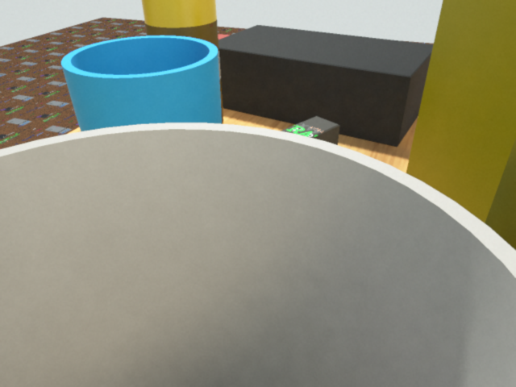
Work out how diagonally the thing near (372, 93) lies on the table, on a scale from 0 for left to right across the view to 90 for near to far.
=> 31 degrees
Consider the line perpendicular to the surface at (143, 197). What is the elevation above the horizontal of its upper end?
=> 6 degrees
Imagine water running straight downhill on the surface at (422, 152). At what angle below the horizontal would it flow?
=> 90 degrees
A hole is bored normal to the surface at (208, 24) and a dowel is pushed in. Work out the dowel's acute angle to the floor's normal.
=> 89 degrees
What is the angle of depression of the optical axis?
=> 34 degrees
